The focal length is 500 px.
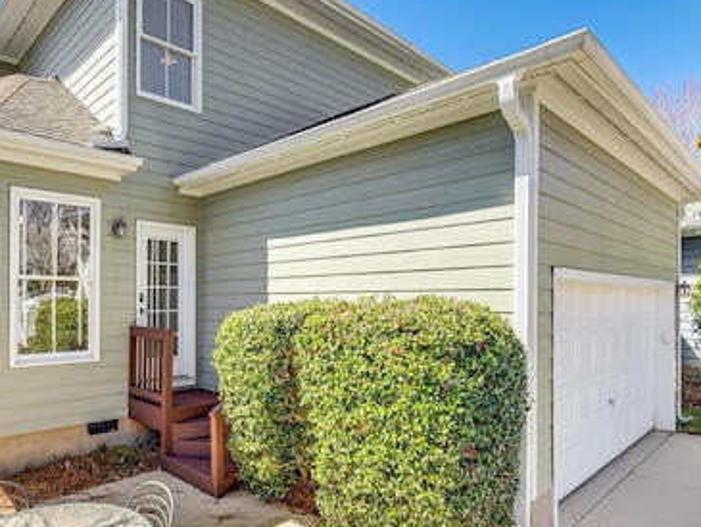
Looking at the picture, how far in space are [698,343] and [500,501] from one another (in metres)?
9.86

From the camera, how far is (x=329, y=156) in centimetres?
525

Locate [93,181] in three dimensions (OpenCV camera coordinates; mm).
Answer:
(-3129, -997, 5564)

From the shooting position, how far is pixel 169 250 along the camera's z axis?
21.7ft

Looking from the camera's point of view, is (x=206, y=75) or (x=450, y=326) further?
(x=206, y=75)

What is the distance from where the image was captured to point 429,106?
4.20 meters

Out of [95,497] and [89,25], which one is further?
[89,25]

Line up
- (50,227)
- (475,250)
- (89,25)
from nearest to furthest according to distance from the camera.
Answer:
(475,250)
(50,227)
(89,25)

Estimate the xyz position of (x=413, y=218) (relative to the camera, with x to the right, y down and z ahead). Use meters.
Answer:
(0.52, -0.40, 4.60)

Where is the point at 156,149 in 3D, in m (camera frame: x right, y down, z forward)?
(-2.59, -1.53, 6.24)

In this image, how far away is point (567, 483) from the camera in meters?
5.14

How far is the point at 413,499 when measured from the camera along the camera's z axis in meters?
3.47

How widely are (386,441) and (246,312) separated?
1.87m

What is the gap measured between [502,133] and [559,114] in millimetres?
659

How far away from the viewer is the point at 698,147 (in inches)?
633

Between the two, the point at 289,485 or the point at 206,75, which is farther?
the point at 206,75

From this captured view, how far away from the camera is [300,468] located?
173 inches

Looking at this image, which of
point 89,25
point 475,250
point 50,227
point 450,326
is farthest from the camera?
point 89,25

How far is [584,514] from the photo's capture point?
485cm

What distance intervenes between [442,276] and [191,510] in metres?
3.07

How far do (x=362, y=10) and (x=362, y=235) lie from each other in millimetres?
5462

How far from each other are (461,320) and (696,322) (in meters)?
7.96

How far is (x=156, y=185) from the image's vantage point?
6.26 meters
